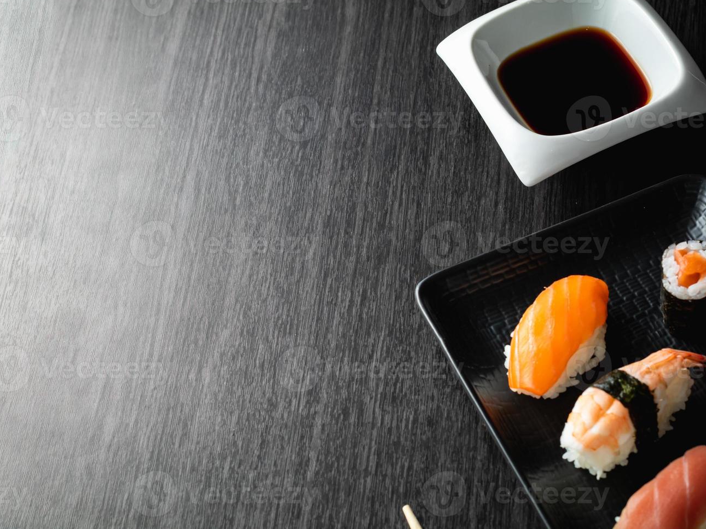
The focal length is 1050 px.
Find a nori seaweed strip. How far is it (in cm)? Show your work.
Position in the image: (633, 403)
Opposite edges: (612, 371), (656, 439)
Size in the image = sqrt((656 - 612)^2 + (439 - 371)^2) = 81 px
Physical size: about 3.2 cm
Depth = focal length * physical size / size in the image = 1050 * 3.2 / 81 = 41.5 cm
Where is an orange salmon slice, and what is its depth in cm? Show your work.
Position in the image: (555, 332)
Opposite edges: (513, 388), (595, 277)
Size in the image = sqrt((595 - 513)^2 + (388 - 277)^2) = 138 px
Physical size: about 5.6 cm
Depth = focal length * physical size / size in the image = 1050 * 5.6 / 138 = 42.6 cm
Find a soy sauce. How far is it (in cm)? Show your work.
Position in the image: (573, 81)
Opposite edges: (501, 85), (644, 78)
Size in the image = sqrt((644 - 501)^2 + (85 - 78)^2) = 143 px
Physical size: about 6.4 cm
Depth = focal length * physical size / size in the image = 1050 * 6.4 / 143 = 47.0 cm
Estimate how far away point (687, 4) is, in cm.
50.6
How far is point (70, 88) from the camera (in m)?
0.542
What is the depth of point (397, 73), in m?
0.518
